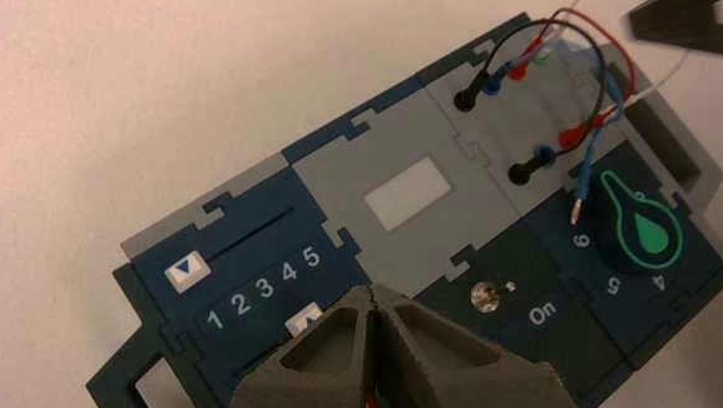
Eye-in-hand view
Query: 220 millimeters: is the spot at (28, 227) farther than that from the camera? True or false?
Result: True.
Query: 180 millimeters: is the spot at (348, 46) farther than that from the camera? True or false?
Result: True.
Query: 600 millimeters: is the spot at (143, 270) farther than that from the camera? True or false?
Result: False.
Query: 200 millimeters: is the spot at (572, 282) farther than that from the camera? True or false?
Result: True.
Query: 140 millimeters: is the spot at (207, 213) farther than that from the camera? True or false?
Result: True.
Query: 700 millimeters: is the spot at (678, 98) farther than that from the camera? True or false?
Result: False.
